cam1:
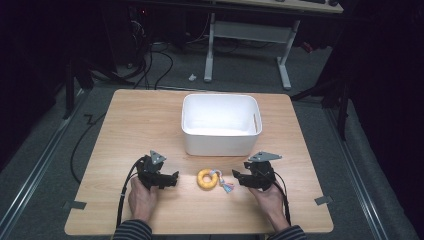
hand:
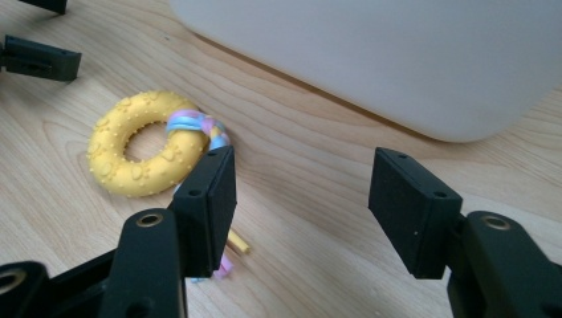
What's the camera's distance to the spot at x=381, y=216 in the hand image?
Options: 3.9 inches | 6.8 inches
3.9 inches
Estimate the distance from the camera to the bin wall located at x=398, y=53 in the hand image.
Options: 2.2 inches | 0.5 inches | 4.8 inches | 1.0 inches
4.8 inches
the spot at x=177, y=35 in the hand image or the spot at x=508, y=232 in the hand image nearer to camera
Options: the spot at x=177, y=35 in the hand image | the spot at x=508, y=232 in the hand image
the spot at x=508, y=232 in the hand image
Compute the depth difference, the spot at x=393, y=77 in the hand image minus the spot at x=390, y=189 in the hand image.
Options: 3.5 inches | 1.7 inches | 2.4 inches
1.7 inches
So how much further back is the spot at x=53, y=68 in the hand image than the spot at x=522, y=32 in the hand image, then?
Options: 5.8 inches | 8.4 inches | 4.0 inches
4.0 inches
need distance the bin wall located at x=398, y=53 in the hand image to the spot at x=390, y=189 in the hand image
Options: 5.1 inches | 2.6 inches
2.6 inches
